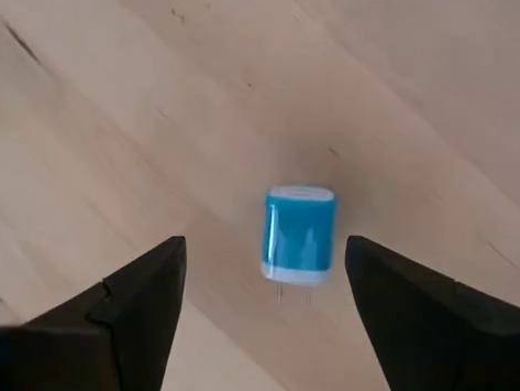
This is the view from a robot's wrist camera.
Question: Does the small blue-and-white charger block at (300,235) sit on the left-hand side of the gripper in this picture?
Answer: No.

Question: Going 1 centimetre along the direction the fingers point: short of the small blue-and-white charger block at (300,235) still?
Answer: Yes.

